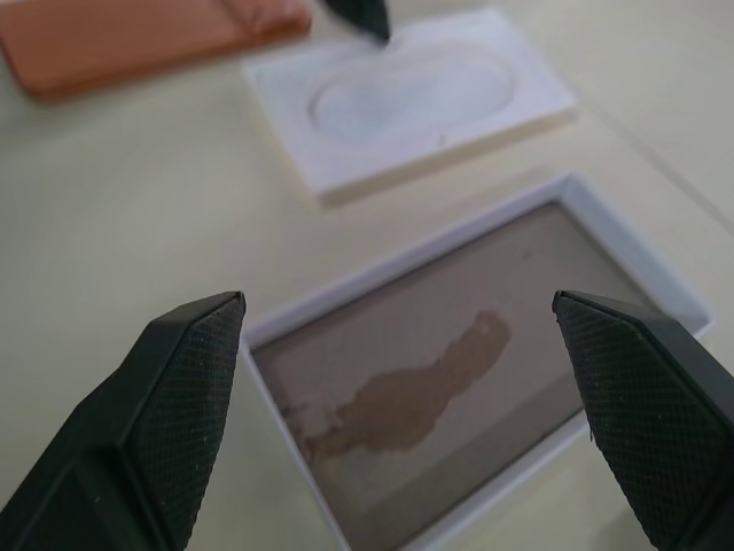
Query: Are the camera and the point at 512,271 less than 360 mm apart? True or false?
Result: True.
Query: Where in the image do you see any box, and how far from the camera (in millimetres)? Not visible? Then just say "not visible".
Result: 482,355, 170 mm
Query: Length of the straight line joining the point at 302,326 and the point at 453,276 in millimetres? No need to be exact. Tell me briefly.
Result: 66 mm or so.
